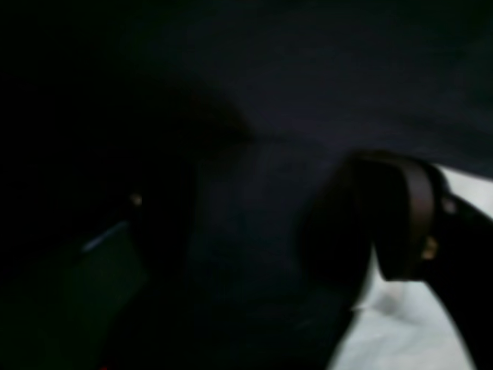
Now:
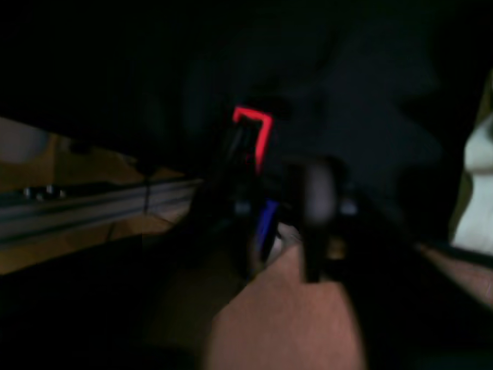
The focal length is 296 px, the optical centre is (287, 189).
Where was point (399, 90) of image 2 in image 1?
[232, 362]
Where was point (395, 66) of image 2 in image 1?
[229, 341]
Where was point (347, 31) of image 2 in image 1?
[184, 301]
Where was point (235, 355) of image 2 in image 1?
out of view
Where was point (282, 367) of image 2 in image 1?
out of view
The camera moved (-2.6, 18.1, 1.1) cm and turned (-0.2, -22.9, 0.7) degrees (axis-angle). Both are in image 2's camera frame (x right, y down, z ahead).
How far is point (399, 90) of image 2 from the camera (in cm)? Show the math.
In image 1: (232, 362)
Lens distortion: small
Without the rotation = (232, 362) rotated by (0.2, 22.9, -0.7) degrees = (354, 362)
Shift in y = 362 - 90 = 272 px
Pixels from centre = 362 - 189 = 173 px
Depth = (focal length * move down - pixels from centre * move ahead) / shift = (296 * 18.1 - 173 * 1.1) / 272 = (5357.6 - 190.3) / 272 = 5167.3 / 272 = 19.0 cm
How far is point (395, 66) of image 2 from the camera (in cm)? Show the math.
In image 1: (229, 341)
Lens distortion: small
Without the rotation = (229, 341) rotated by (0.2, 22.9, -0.7) degrees = (351, 340)
Shift in y = 340 - 66 = 274 px
Pixels from centre = 340 - 189 = 151 px
Depth = (focal length * move down - pixels from centre * move ahead) / shift = (296 * 18.1 - 151 * 1.1) / 274 = (5357.6 - 166.1) / 274 = 5191.5 / 274 = 18.9 cm
